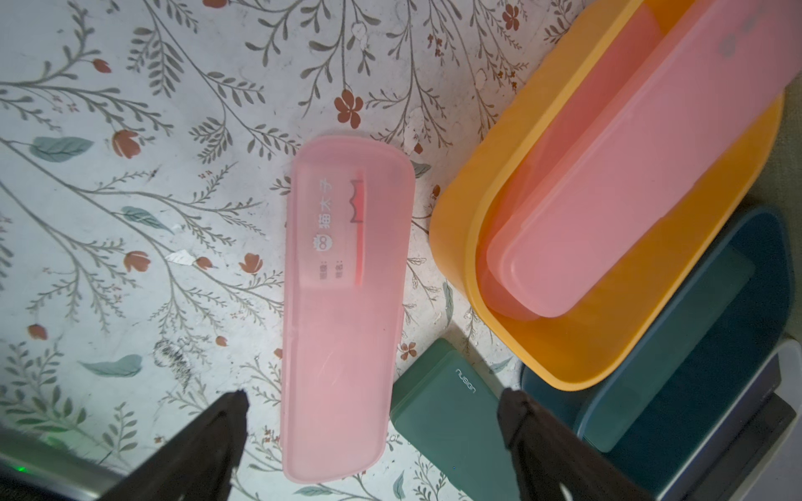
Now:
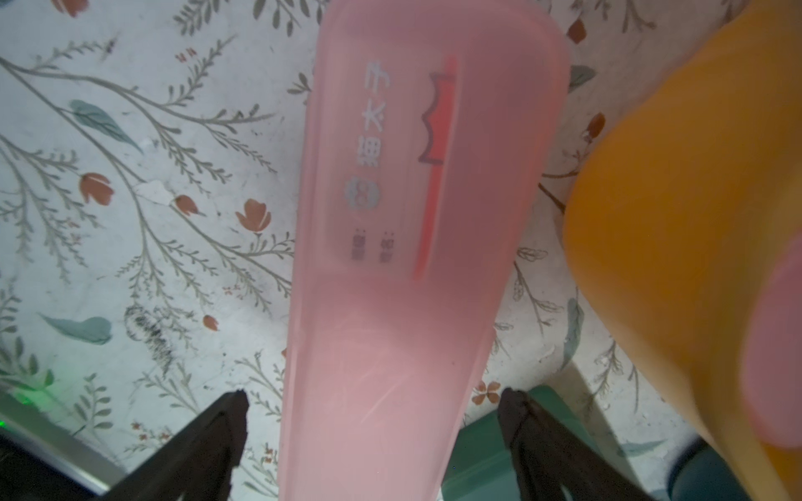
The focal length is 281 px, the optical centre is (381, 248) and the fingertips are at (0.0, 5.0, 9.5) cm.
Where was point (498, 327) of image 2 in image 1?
[408, 307]
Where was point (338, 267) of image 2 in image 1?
[312, 285]
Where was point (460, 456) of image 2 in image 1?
[398, 392]
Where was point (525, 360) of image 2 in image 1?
[427, 324]
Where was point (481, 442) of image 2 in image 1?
[409, 380]
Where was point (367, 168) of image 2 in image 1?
[324, 229]
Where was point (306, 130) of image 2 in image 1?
[287, 212]
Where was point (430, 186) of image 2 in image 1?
[358, 233]
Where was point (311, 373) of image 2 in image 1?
[299, 358]
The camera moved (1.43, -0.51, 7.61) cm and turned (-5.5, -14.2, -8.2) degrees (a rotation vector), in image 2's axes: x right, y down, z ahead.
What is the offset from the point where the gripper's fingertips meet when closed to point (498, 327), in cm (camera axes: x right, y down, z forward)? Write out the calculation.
Same point in image 1: (408, 307)
Lens distortion: small
With the camera's turn undone = (408, 307) rotated by (5.5, 14.2, 8.2) degrees = (473, 290)
Disparity in y = 290 - 327 = -37 px
Pixels from centre = 290 - 248 = 42 px
Depth = (focal length * move down - pixels from centre * move ahead) / disparity = (281 * (-0.51) - 42 * 7.61) / (-37) = (-143.31 - 319.62) / (-37) = -462.93 / (-37) = 12.5 cm
Right of the camera ~ 5.2 cm
Down from the camera ~ 3.3 cm
From the fingertips = (right, down, depth) - fingertips = (5.2, 3.3, 12.5) - (0.0, 5.0, 9.5) = (5.2, -1.7, 3.0) cm
Between the fingers? no
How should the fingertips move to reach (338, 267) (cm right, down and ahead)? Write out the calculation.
Same point in image 1: (312, 285)
Lens distortion: small
With the camera's turn undone = (312, 285) rotated by (5.5, 14.2, 8.2) degrees = (381, 252)
Disparity in x = 381 - 338 = 43 px
Pixels from centre = 381 - 381 = 0 px
Depth = (focal length * move right - pixels from centre * move ahead) / disparity = (281 * 1.43 - 0 * 7.61) / 43 = (401.83 - 0) / 43 = 401.83 / 43 = 9.3 cm
Right of the camera = (x - centre x) * depth / focal length = (338 - 381) * 9.3 / 281 = -1.4 cm
Down from the camera = (y - centre y) * depth / focal length = (267 - 248) * 9.3 / 281 = 0.6 cm
From the fingertips = (right, down, depth) - fingertips = (-1.4, 0.6, 9.3) - (0.0, 5.0, 9.5) = (-1.4, -4.4, -0.2) cm
Between the fingers? no
